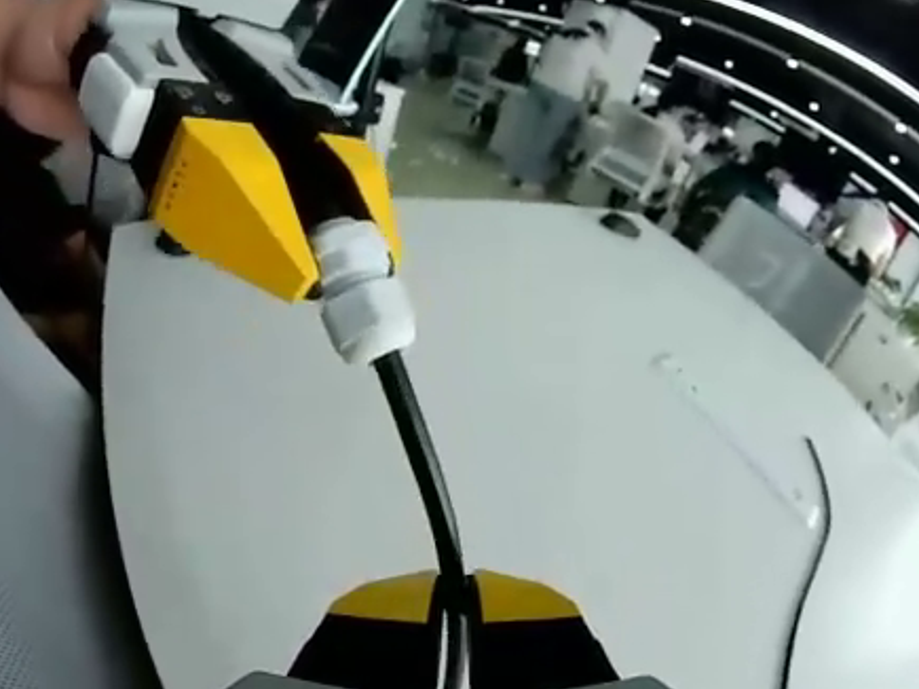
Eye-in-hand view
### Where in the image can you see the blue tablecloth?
I can't tell, because I don't see any blue tablecloth.

### What distance separates the gland from the camera (centimeters)?
around 9.0 cm

